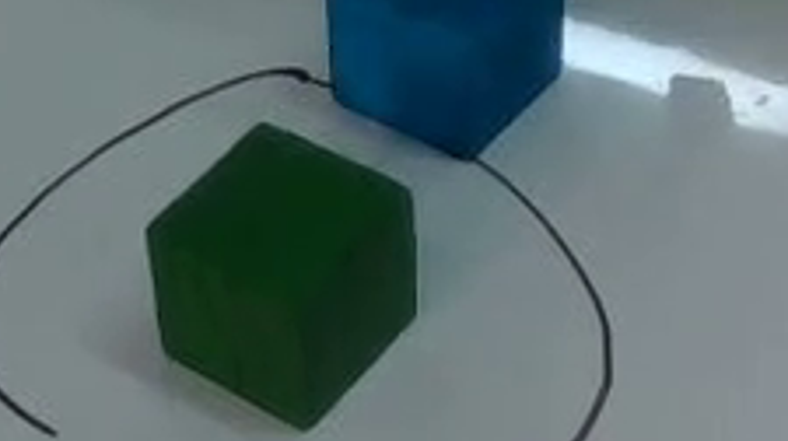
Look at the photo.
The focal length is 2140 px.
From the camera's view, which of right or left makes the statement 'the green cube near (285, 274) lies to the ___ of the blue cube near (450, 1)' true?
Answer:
left
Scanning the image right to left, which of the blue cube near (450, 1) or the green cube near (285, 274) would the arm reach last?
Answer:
the green cube
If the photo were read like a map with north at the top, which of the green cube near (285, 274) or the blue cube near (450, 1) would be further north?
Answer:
the blue cube
